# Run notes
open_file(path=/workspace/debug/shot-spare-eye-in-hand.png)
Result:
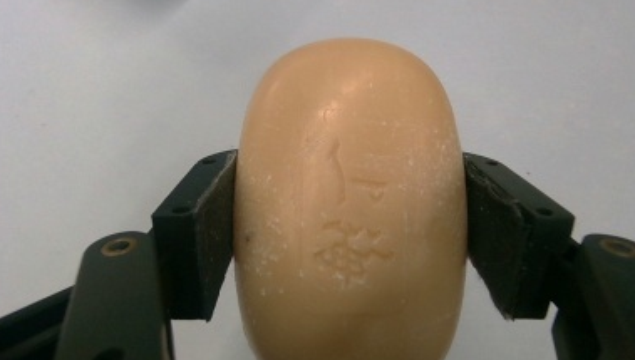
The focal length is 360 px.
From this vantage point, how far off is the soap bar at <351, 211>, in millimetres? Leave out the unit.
79

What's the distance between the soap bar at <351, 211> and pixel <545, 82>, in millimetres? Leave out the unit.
163

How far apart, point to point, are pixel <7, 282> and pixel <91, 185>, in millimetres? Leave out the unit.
57

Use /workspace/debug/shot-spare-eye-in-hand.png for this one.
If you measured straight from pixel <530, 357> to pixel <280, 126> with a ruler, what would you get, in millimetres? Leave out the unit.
149

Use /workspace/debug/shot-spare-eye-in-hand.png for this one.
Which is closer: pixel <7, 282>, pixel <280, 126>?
pixel <280, 126>

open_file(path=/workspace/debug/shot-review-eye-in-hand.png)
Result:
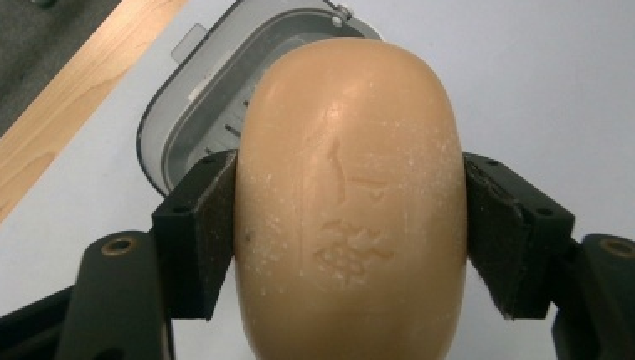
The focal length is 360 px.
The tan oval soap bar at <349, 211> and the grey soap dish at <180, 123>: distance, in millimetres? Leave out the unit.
137

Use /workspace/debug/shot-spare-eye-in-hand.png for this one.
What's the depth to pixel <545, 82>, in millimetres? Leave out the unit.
185

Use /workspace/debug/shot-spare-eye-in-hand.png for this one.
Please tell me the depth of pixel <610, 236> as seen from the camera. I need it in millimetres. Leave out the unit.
72

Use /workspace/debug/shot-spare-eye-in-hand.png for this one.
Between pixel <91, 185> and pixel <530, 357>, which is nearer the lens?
pixel <530, 357>

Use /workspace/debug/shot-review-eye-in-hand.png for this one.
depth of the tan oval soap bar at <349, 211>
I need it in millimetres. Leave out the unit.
79

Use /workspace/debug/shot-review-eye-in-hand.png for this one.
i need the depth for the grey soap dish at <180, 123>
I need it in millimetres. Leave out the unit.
187

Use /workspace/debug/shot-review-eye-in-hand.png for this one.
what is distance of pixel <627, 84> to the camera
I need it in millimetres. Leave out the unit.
208

